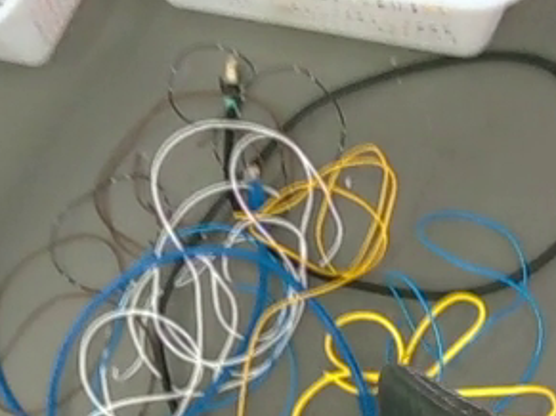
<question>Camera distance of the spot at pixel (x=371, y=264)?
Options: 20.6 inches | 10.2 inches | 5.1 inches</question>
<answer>20.6 inches</answer>
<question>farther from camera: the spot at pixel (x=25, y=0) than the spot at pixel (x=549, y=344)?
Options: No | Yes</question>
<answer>Yes</answer>
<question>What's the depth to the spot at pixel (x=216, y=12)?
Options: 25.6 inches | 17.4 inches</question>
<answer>25.6 inches</answer>
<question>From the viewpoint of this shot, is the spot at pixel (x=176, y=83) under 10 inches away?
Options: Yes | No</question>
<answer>No</answer>
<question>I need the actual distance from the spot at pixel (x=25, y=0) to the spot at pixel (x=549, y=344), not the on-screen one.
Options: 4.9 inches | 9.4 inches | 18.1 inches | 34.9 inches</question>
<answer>18.1 inches</answer>
